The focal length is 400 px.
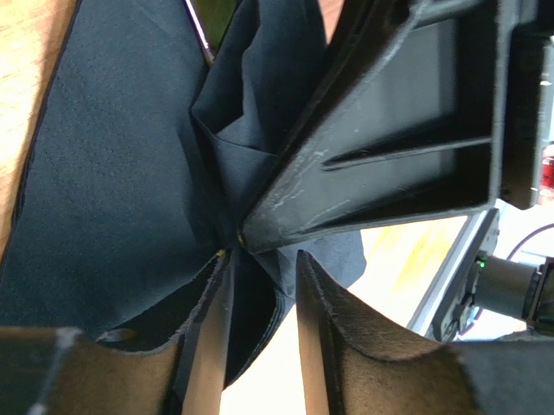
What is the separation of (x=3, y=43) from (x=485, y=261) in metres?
0.48

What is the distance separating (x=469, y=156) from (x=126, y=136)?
0.345ft

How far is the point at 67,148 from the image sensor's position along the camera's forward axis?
0.343ft

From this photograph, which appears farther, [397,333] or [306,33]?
[306,33]

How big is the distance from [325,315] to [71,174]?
0.253 ft

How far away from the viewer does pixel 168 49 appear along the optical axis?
0.12 meters

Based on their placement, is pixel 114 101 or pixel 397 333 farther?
pixel 114 101

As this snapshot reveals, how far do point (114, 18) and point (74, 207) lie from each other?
53 mm

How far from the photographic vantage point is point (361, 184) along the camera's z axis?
12.8 centimetres

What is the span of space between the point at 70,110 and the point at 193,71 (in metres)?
0.04

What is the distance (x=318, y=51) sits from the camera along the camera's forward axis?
0.523 ft

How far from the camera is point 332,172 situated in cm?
12.3

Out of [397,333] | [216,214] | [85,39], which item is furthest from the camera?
[216,214]

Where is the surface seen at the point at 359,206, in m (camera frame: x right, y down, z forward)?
(0.027, 0.000, 0.132)

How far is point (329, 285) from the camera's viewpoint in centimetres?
10.8

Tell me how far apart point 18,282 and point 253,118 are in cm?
9.0

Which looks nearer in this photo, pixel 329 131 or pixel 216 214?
pixel 329 131

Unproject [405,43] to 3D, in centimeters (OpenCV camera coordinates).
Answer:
(3.5, -4.5, 10.9)

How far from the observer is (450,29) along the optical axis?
0.364ft

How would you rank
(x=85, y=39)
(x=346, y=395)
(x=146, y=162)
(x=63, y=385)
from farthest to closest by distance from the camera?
(x=146, y=162)
(x=85, y=39)
(x=346, y=395)
(x=63, y=385)

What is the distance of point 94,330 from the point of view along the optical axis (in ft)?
0.40

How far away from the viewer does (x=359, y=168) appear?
124mm

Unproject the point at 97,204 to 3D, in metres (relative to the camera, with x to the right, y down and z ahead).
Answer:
(-0.052, -0.001, 0.114)
